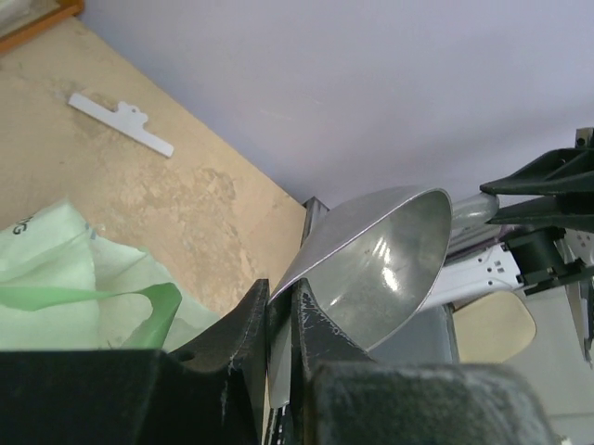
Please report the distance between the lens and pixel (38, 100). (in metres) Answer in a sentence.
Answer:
Pixel (38, 100) sits about 0.453 m away.
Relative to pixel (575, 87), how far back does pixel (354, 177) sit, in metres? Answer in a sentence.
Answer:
Pixel (354, 177) sits 0.193 m further back.
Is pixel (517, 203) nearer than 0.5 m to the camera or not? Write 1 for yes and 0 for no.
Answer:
1
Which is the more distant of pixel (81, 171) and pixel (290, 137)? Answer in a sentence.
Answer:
That would be pixel (290, 137).
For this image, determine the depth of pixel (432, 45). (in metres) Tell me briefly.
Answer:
0.545 m, roughly.
